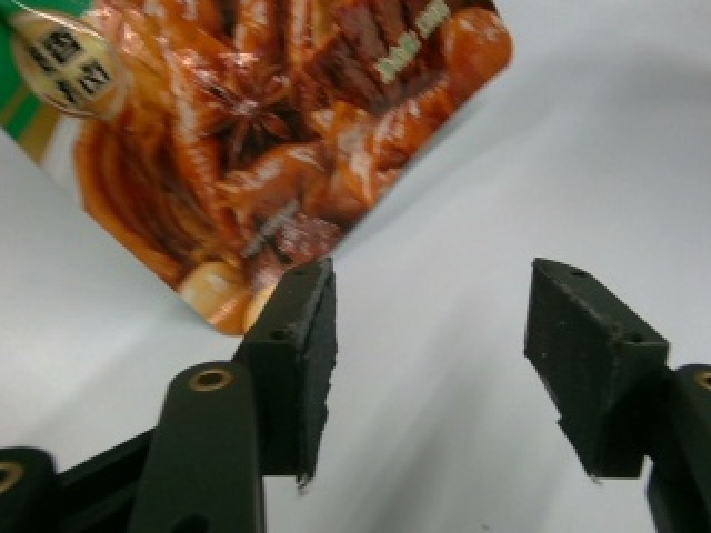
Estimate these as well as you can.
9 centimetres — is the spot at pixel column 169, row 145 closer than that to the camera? no
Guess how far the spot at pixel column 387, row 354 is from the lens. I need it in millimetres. 157 millimetres
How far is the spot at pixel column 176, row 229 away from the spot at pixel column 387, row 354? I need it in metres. 0.078 metres
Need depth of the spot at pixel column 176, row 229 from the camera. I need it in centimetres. 15.7 centimetres
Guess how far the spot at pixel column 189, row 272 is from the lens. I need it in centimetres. 16.2 centimetres
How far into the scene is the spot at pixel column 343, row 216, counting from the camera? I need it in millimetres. 185 millimetres
